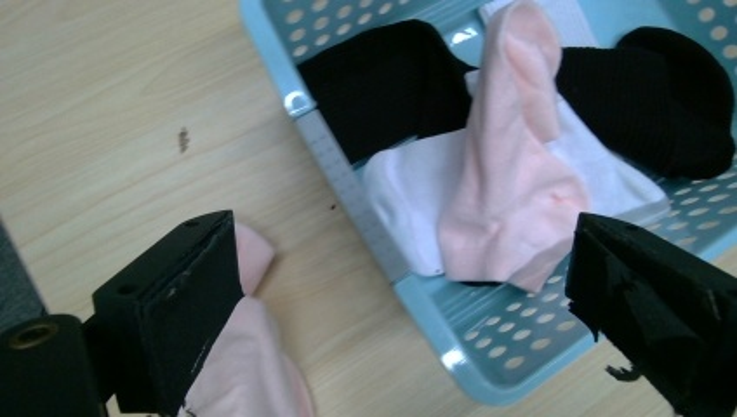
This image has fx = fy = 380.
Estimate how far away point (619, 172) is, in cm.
21.5
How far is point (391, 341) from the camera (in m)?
0.233
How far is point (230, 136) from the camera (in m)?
0.237
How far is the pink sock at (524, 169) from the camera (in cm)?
20.7
